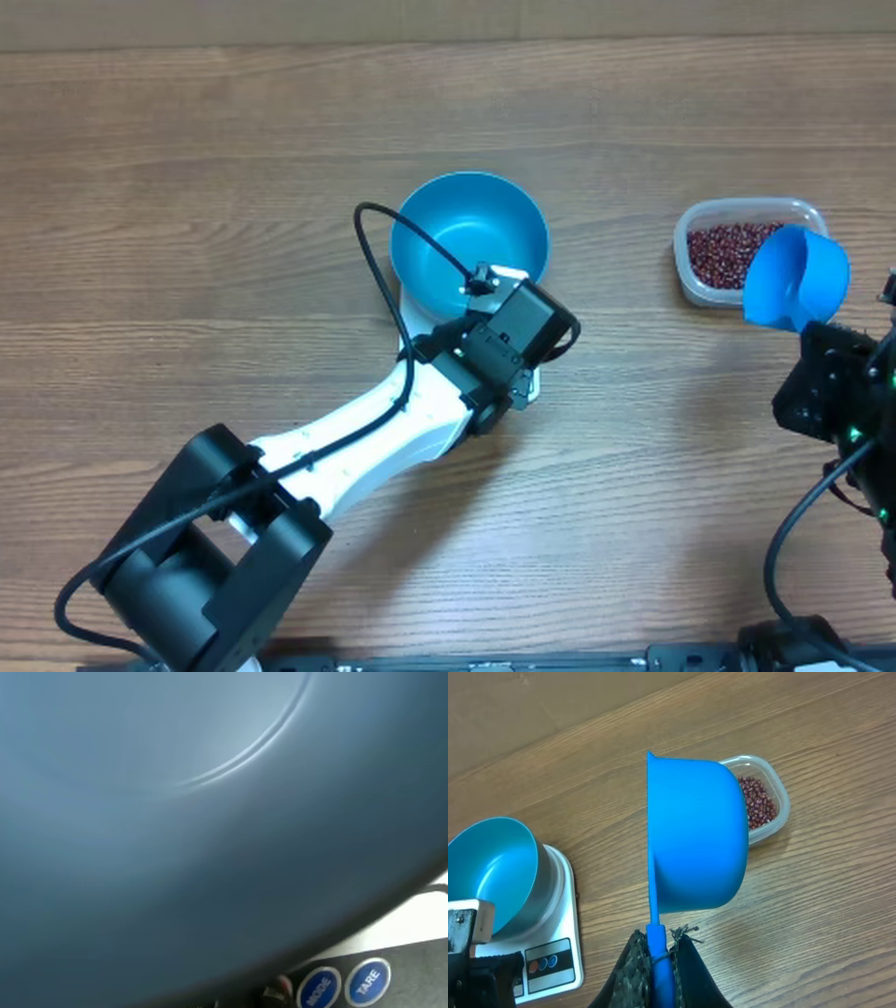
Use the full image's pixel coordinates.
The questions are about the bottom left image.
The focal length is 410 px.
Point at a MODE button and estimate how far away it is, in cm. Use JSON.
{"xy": [319, 991], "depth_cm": 11.8}
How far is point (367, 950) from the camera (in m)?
0.117
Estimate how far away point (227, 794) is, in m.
0.109
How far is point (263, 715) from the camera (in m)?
0.116
